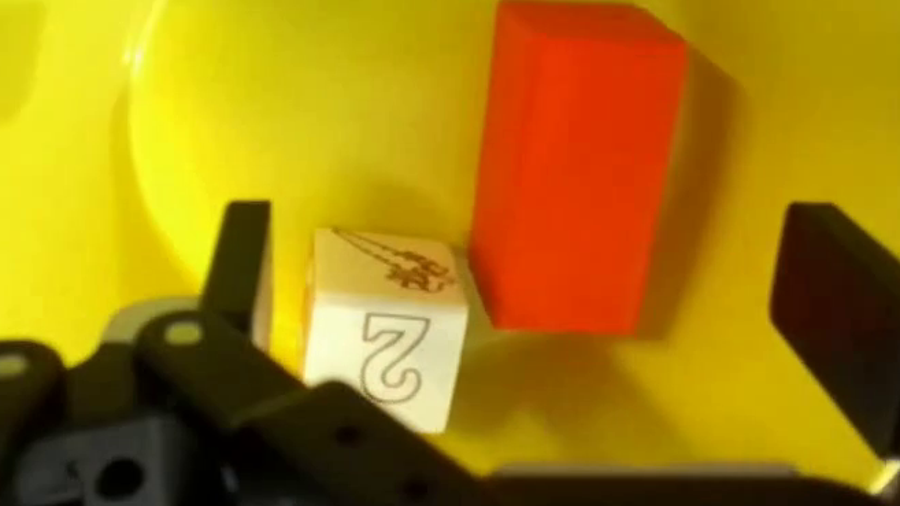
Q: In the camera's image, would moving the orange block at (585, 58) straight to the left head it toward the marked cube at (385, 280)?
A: yes
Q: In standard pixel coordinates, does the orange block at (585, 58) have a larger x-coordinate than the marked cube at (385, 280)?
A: yes
